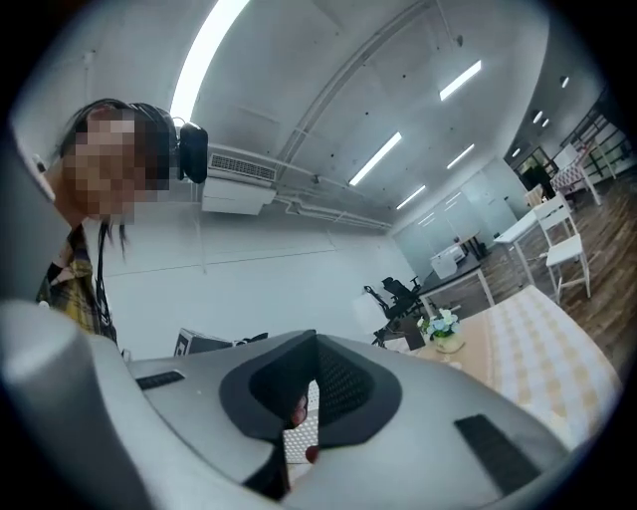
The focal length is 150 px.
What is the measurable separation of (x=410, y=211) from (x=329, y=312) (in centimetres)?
521.7

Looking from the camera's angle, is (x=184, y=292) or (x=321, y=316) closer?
(x=184, y=292)

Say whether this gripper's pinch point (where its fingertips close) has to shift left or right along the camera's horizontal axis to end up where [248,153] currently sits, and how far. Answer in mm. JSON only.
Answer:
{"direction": "left", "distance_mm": 795}

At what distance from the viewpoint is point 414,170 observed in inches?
167.82

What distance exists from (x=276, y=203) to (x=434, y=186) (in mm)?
5472

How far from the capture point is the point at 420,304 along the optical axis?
2874 mm

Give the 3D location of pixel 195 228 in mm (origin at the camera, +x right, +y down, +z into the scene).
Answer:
(-1655, -347, 1683)

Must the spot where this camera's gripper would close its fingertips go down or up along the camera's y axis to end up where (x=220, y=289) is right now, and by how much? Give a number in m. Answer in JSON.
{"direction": "down", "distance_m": 0.358}

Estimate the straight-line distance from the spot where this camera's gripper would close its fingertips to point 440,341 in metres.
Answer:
0.670

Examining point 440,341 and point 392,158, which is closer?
point 440,341

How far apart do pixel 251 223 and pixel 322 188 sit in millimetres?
2028

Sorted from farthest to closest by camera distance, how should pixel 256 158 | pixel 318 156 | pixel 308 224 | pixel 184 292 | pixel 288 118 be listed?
pixel 308 224 → pixel 318 156 → pixel 256 158 → pixel 288 118 → pixel 184 292

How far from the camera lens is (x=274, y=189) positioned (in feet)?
6.855

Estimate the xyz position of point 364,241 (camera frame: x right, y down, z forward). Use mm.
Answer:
(1430, -390, 4468)

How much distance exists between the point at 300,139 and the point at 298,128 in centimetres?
31.2

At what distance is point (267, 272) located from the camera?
2.054 m

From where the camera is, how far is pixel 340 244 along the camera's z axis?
11.732 feet

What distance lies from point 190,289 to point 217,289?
30.5 cm

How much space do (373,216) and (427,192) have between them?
2.304 metres

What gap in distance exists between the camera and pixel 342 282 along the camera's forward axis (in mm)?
2888

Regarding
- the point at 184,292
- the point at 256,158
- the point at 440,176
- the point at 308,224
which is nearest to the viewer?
the point at 184,292

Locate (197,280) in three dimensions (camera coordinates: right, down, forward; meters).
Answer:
(-1.378, 0.299, 1.433)

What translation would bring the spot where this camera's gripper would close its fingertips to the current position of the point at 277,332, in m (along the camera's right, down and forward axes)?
(-0.495, 0.905, 1.583)

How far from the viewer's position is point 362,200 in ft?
15.796

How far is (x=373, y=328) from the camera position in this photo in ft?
2.032

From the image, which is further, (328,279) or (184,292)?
(328,279)

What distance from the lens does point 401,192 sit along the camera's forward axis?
5.266m
